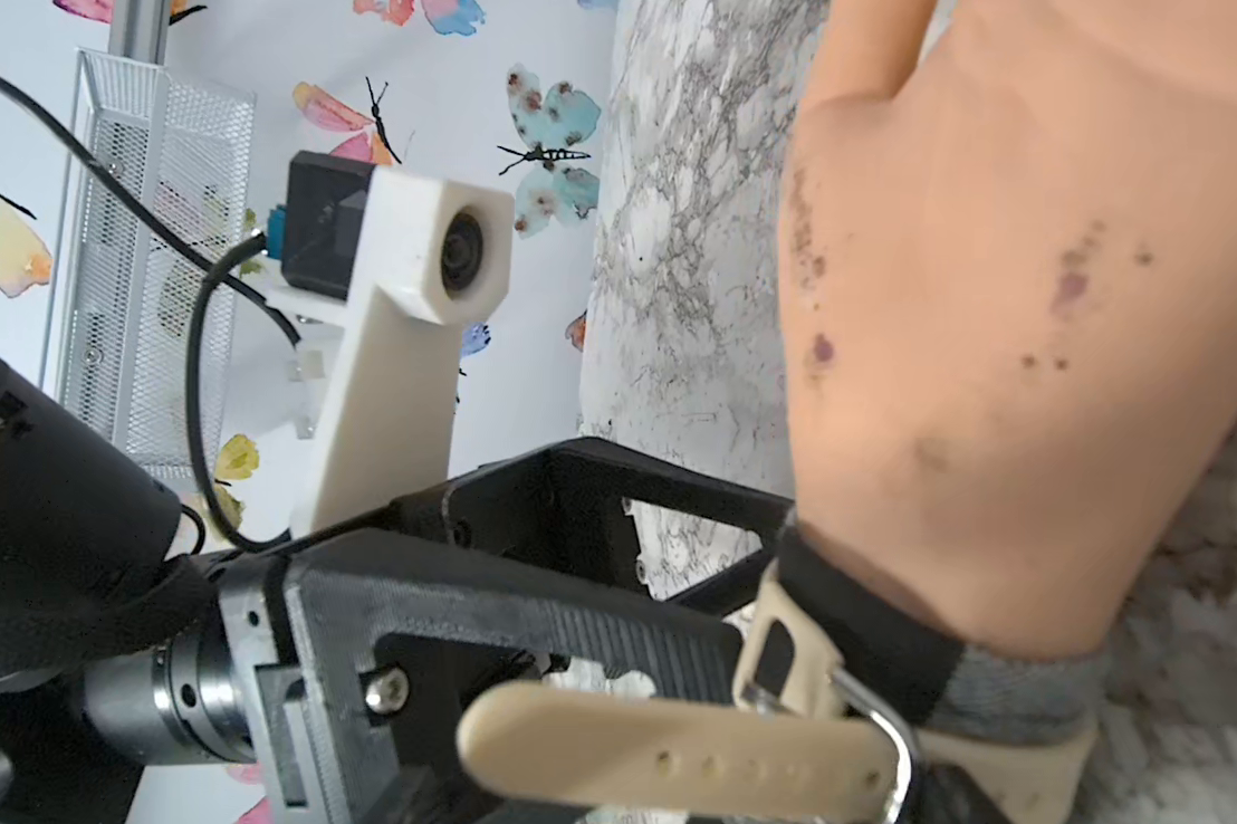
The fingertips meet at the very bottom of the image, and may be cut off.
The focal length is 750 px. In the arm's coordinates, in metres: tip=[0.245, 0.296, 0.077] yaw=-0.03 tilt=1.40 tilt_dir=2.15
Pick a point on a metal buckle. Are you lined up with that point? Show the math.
Metal buckle: pixel (907, 754)
Where the gripper would land if lowered straight down: (1118, 819)
Offset right in the image ≈ 0.016 m, after correcting for the viewing angle (in raw pixels, the point is left of the landing spot)
Offset up in the image ≈ 0.006 m
Image right, in the arm's axes = (cos(yaw), sin(yaw)) = (cos(-0.03), sin(-0.03)) = (1.000, -0.030)
Image up, in the arm's axes = (-sin(yaw), cos(yaw)) = (0.030, 1.000)
Move = offset right · image right + offset up · image up = 0.016 · (1.000, -0.030) + 0.006 · (0.030, 1.000) = (0.016, 0.006) m
Goal = tip + move = (0.245, 0.296) + (0.016, 0.006) = (0.261, 0.302) m
Length of the move = √(0.016² + 0.006²) = 0.017 m
Lined up (within 0.02 m)? 0.017 < 0.02, so yes
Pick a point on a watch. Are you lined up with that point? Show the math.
Watch: pixel (679, 754)
Where the gripper would land if lowered straight down: (1118, 819)
Offset right in the image ≈ 0.017 m, after correcting for the viewing angle (in raw pixels, the point is left of the landing spot)
Offset up in the image ≈ 0.006 m
Image right, in the arm's axes = (cos(yaw), sin(yaw)) = (cos(-0.03), sin(-0.03)) = (1.000, -0.030)
Image up, in the arm's axes = (-sin(yaw), cos(yaw)) = (0.030, 1.000)
Move = offset right · image right + offset up · image up = 0.017 · (1.000, -0.030) + 0.006 · (0.030, 1.000) = (0.017, 0.005) m
Goal = tip + move = (0.245, 0.296) + (0.017, 0.005) = (0.262, 0.301) m
Length of the move = √(0.017² + 0.005²) = 0.018 m
Lined up (within 0.02 m)? 0.018 < 0.02, so yes
